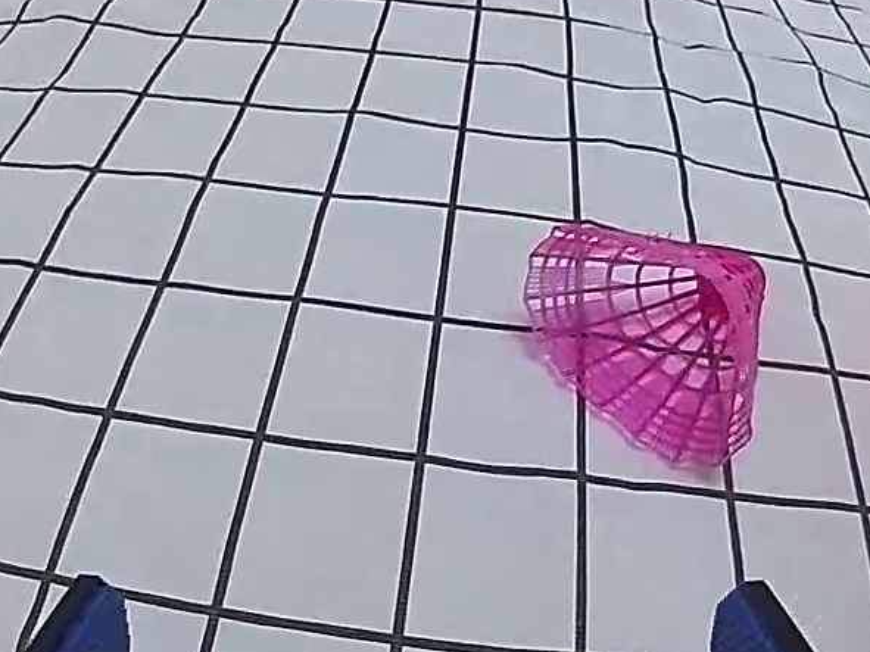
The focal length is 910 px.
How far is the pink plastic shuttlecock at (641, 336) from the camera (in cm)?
22.9
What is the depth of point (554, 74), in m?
0.34
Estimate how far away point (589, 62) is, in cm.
34.8
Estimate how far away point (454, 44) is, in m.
0.35
